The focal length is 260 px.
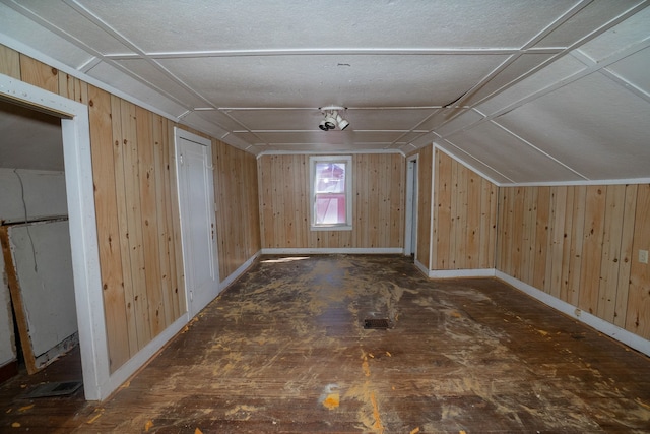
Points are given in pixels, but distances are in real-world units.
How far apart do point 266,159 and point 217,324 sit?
3.87 m

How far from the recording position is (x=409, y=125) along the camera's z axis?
11.0 ft

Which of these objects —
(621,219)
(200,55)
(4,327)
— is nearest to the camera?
(200,55)

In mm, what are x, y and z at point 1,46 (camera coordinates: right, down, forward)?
(-1574, -830, 1284)

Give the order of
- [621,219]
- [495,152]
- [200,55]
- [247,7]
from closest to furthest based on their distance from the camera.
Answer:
[247,7] < [200,55] < [621,219] < [495,152]

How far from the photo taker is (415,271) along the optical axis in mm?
4660

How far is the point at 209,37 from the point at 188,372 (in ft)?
7.86

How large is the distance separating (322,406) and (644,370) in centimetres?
251

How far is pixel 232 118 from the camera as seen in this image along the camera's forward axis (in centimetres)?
304

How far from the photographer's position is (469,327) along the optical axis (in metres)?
2.75

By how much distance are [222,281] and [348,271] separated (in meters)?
2.11

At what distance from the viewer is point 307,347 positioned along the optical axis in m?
2.47

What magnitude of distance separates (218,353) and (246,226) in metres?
2.89

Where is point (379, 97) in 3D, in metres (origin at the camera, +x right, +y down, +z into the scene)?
(0.47, -1.04, 2.29)

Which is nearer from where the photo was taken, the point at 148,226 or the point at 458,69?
the point at 458,69

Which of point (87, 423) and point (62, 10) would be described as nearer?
point (62, 10)

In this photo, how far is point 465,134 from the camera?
10.7 ft

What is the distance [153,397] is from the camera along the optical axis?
74.3 inches

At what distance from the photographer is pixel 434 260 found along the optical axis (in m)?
4.30

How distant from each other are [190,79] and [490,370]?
3230 millimetres

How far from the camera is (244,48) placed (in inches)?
59.8

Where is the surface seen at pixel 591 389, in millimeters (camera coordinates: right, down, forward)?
(1897, 1229, 1878)

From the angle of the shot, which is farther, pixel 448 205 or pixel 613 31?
pixel 448 205
